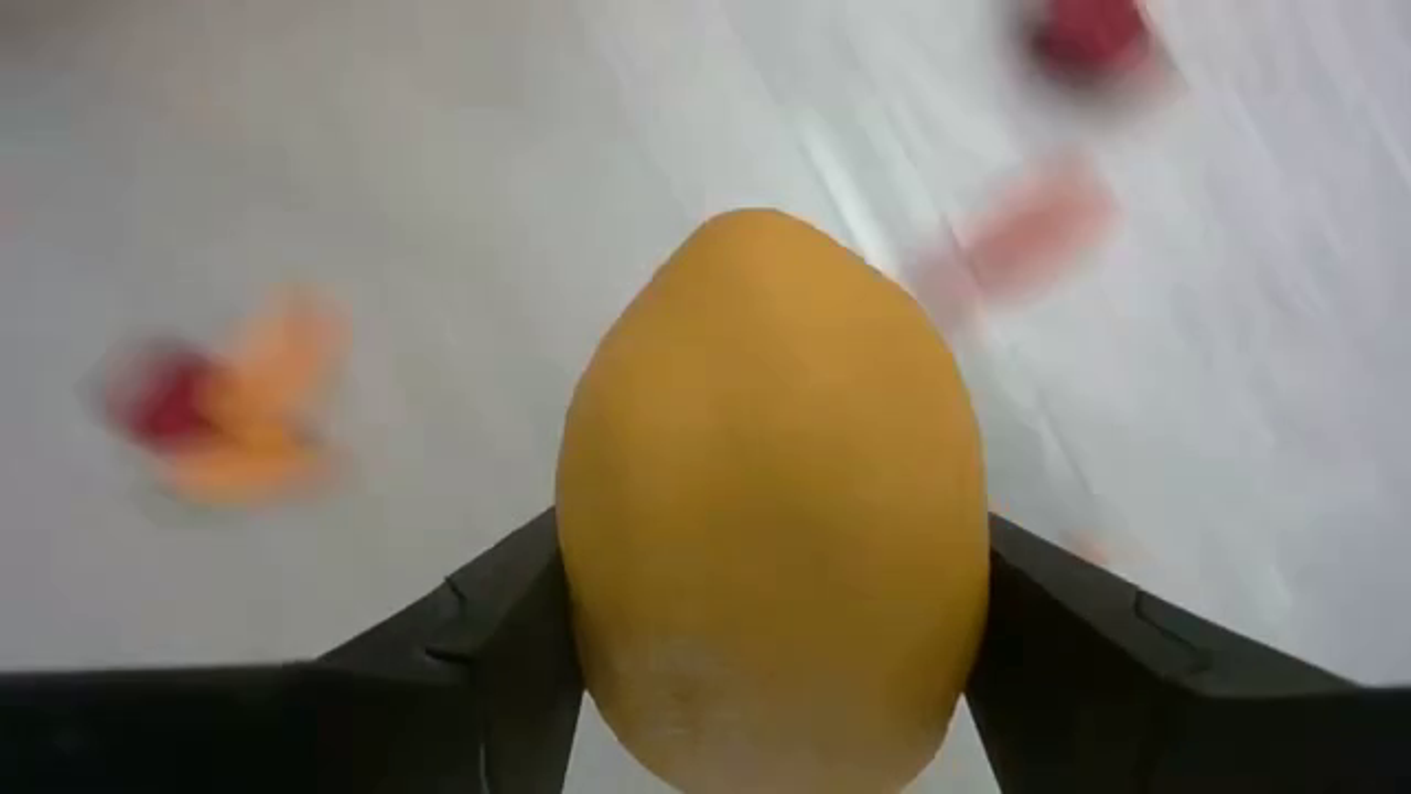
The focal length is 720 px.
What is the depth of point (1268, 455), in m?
0.18
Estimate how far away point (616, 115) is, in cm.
21.4
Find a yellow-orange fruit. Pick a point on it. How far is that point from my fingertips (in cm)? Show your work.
Where the fingertips would meet: pixel (774, 522), depth ≈ 10.9 cm
Yellow-orange fruit: pixel (768, 497), depth ≈ 6.9 cm
Ahead = object depth - fingertip depth = 6.9 - 10.9 = -4.0 cm
Right of the fingertips ≈ -0.4 cm
Down from the fingertips ≈ -0.9 cm
Distance = √(ahead² + right² + down²) = √((-4.0)² + (-0.4)² + (-0.9)²) = 4.1 cm
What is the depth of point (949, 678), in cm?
8.0
